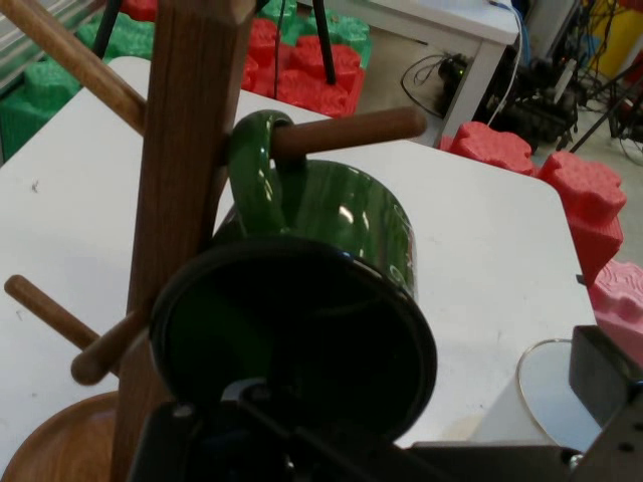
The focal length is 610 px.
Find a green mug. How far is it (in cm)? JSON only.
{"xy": [297, 301], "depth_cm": 22.1}
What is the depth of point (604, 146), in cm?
253.0
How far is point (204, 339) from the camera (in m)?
0.21
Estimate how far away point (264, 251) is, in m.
0.16
